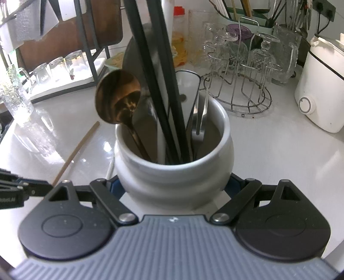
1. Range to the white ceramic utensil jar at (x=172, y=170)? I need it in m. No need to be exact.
0.07 meters
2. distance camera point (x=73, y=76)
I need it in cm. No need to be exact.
36 centimeters
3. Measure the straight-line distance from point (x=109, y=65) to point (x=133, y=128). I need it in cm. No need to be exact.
28 centimeters
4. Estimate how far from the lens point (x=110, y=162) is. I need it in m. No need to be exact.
0.22 meters
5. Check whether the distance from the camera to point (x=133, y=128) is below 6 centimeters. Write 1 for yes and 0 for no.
0
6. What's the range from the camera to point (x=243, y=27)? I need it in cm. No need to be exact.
25 centimeters
